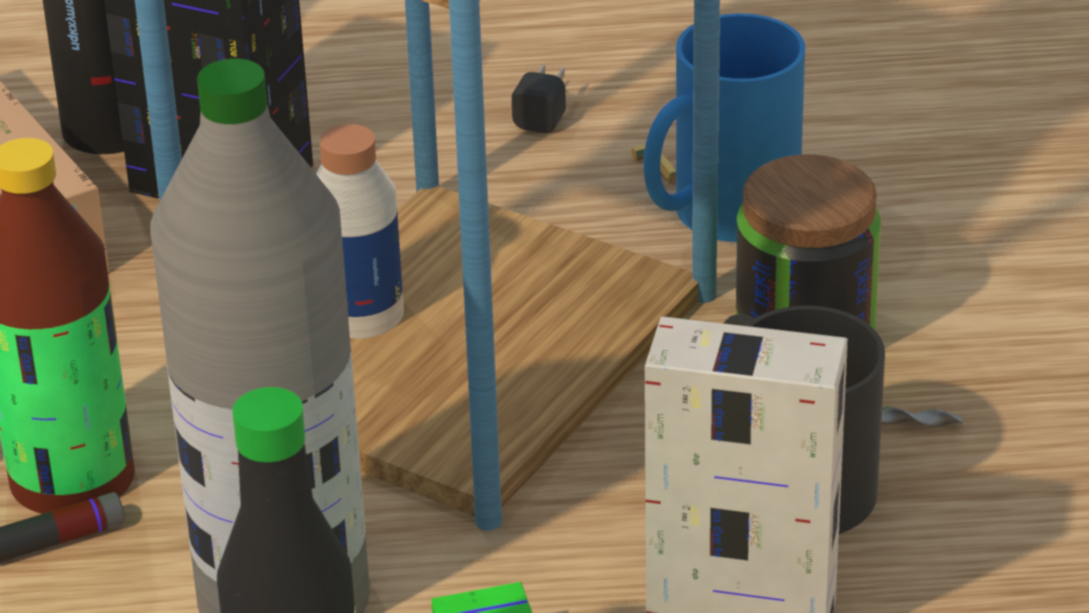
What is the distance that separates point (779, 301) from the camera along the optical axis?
64.49 inches

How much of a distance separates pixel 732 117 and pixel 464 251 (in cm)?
30.4

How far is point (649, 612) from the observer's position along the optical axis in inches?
58.87

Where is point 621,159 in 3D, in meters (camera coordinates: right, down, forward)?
(0.047, -0.090, 1.841)

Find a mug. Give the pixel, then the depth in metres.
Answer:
[744,113], 1.714 metres

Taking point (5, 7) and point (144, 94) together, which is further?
point (5, 7)

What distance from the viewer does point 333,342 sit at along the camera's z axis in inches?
55.38

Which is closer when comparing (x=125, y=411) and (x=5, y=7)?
(x=125, y=411)

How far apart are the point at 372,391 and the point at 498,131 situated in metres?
0.284

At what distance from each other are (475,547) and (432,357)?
0.146m

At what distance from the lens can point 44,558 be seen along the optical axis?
5.108 feet

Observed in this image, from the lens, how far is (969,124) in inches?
73.33

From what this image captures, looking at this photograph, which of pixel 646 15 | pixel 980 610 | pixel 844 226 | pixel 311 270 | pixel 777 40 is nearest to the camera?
pixel 311 270

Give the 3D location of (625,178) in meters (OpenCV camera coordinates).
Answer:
(0.049, -0.078, 1.824)

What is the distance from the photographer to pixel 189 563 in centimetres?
155.1

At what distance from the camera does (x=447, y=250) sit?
5.721 ft

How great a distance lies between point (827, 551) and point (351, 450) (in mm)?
235

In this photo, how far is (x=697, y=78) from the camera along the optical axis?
5.357 feet
